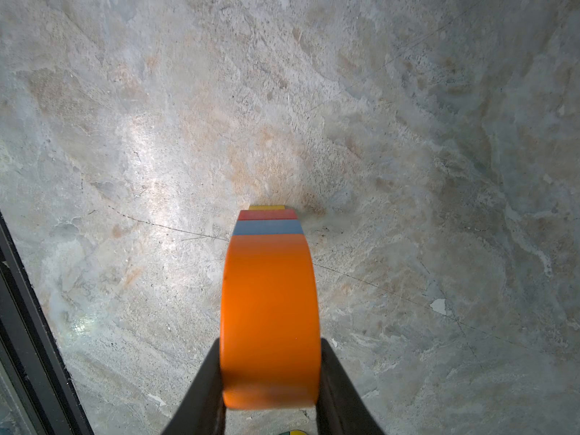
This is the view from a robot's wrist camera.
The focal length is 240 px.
Prompt: For the gripper to line up with the orange round-topped brick @ x=269, y=309, what vertical move in the end effector's frame is needed? Answer in cm.
Response: up by 2.7cm

Prompt: The orange round-topped brick @ x=269, y=309 — depth? Answer in cm.
Response: 7.9cm

